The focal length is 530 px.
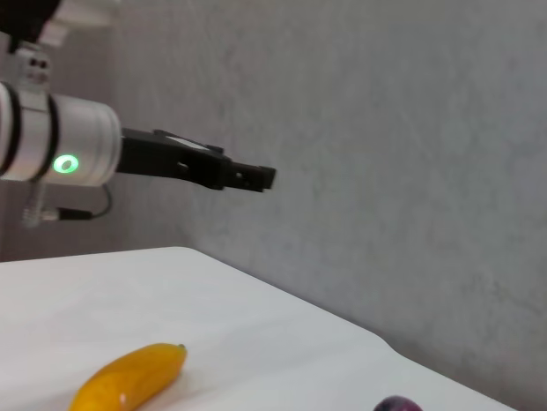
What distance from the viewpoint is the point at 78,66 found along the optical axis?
1265 mm

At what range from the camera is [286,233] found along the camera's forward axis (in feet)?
2.651

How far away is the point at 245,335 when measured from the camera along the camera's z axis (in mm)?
632

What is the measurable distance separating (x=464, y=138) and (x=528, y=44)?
0.115m

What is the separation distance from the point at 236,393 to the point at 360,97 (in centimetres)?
40.7

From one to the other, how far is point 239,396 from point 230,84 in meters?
0.548

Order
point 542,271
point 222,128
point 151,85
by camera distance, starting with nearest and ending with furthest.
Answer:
point 542,271, point 222,128, point 151,85

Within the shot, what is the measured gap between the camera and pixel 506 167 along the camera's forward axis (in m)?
0.575

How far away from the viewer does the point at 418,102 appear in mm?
645

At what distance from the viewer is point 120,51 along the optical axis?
1133mm

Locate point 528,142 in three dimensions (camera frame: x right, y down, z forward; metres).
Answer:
(0.266, -0.066, 0.558)

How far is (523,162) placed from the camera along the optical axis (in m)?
0.562

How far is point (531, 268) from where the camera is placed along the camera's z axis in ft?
1.834

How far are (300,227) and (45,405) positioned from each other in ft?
1.420

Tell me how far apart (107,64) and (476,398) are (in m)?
0.980

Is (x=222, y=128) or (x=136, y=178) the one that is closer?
(x=222, y=128)

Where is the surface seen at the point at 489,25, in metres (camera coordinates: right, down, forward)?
(0.235, -0.196, 0.584)

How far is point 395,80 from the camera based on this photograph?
0.667 meters

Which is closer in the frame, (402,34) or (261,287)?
(402,34)

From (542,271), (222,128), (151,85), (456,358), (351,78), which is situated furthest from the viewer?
(151,85)

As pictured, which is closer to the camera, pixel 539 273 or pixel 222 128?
pixel 539 273

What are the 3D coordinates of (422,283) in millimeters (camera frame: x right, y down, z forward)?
(181, 95, 647)

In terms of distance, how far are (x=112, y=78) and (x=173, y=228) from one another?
38.2 cm
